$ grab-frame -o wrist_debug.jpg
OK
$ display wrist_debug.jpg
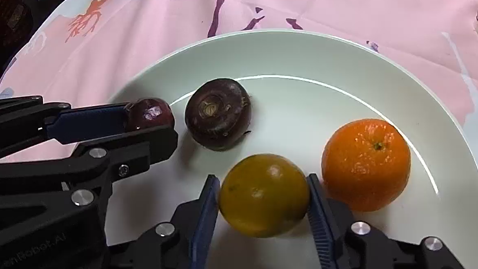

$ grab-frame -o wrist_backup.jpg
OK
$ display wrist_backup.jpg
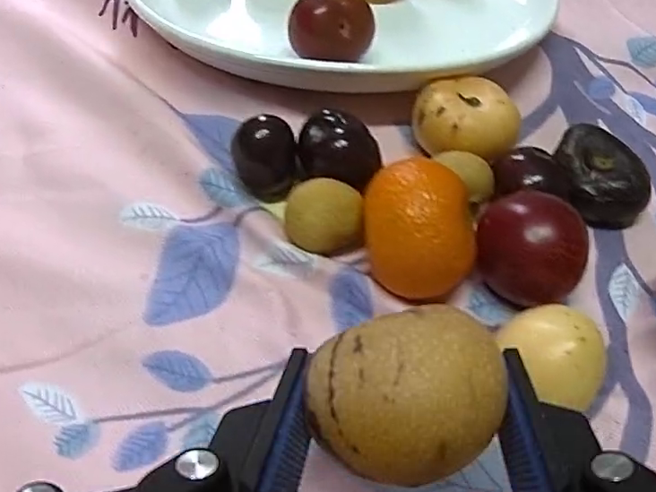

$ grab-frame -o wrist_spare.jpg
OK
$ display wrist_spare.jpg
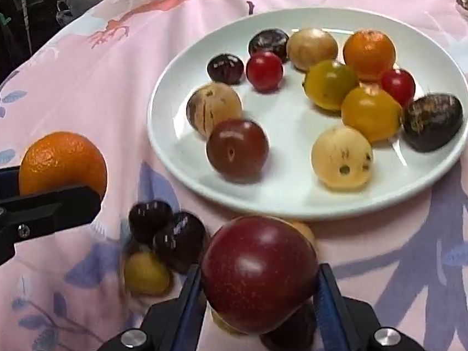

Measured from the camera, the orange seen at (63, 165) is 5.3 in away.
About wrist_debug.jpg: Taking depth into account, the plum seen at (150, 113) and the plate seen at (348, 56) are 4.8 in apart.
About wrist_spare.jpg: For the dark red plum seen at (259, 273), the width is 1.5 in.
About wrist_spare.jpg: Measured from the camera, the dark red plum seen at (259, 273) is 3.9 in away.
